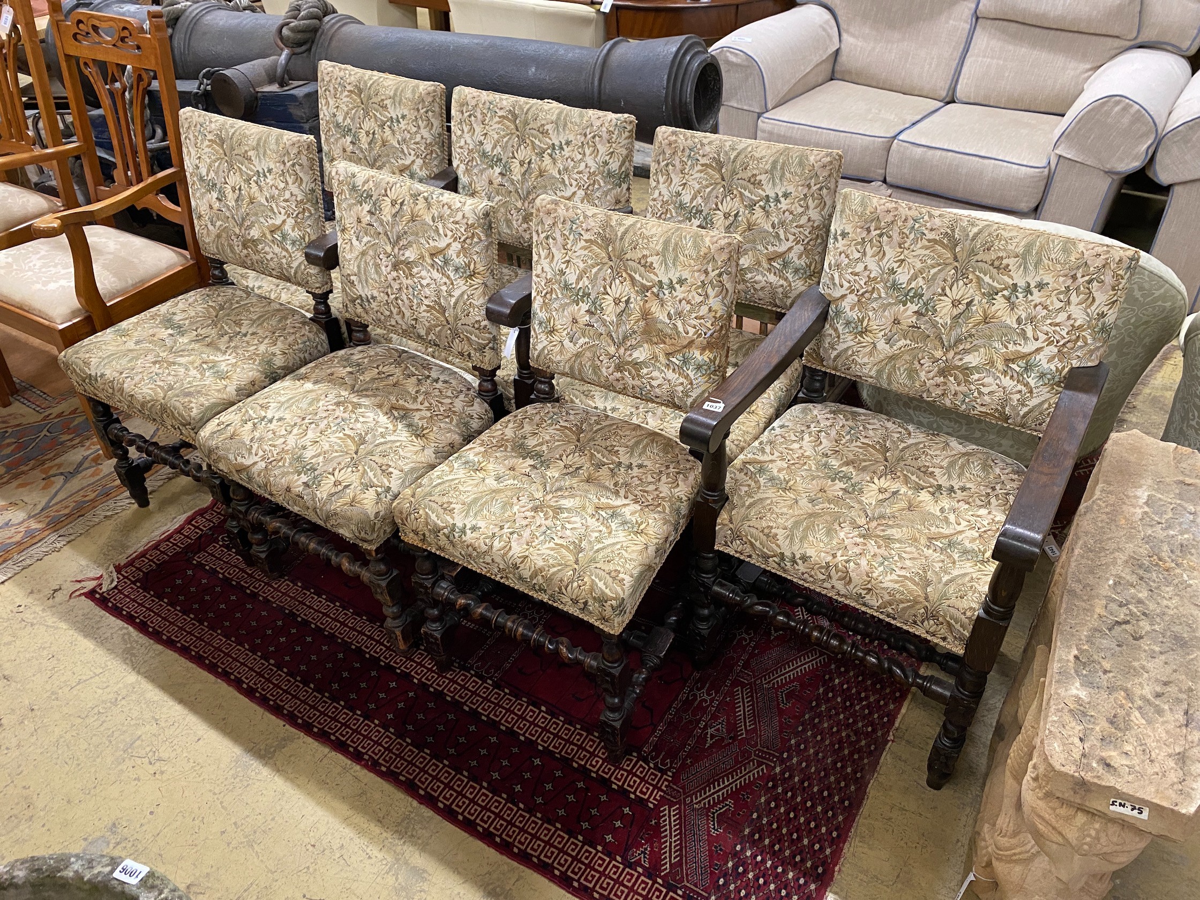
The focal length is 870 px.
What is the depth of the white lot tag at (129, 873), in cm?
98.8
